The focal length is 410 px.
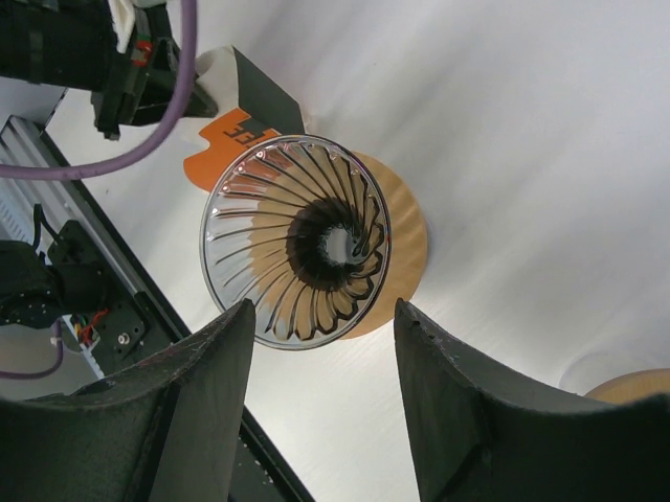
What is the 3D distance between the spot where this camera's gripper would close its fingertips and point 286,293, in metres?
0.106

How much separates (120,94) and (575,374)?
1.322ft

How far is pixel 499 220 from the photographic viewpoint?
35.1 centimetres

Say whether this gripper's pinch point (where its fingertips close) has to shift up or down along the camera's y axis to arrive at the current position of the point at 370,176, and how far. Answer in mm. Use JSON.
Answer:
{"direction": "up", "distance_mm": 59}

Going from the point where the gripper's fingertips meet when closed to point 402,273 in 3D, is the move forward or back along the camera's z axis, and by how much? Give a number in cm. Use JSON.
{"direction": "forward", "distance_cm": 9.9}

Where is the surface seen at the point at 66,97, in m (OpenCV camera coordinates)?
(-0.375, -0.219, 0.567)

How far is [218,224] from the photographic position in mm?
234

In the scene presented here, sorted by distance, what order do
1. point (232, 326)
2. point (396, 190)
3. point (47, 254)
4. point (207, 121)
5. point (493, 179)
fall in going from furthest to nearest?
point (47, 254) → point (493, 179) → point (207, 121) → point (396, 190) → point (232, 326)

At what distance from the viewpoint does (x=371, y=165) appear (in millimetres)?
252

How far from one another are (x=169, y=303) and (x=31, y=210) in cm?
28.7

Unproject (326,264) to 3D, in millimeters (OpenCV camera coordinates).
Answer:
(-6, 6, 266)

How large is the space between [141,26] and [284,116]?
137 mm

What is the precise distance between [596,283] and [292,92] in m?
0.335

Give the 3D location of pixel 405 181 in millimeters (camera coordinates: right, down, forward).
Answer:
(66, -68, 383)

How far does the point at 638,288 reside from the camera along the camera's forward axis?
0.313 metres

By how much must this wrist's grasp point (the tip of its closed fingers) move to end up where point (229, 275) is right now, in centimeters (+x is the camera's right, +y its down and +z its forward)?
(-5.7, -0.8, 8.9)

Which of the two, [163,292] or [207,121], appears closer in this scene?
[207,121]

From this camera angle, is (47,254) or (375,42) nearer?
(375,42)

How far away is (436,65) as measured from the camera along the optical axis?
0.371 m

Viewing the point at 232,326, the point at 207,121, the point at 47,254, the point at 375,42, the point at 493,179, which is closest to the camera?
the point at 232,326

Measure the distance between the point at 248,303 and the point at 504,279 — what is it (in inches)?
10.78

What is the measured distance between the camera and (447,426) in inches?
3.30

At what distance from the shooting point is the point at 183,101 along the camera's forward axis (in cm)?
31.3

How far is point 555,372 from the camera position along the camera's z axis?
0.335 meters

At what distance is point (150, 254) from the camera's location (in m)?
0.504

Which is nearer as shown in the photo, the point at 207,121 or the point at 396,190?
the point at 396,190

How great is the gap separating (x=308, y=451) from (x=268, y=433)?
49 mm
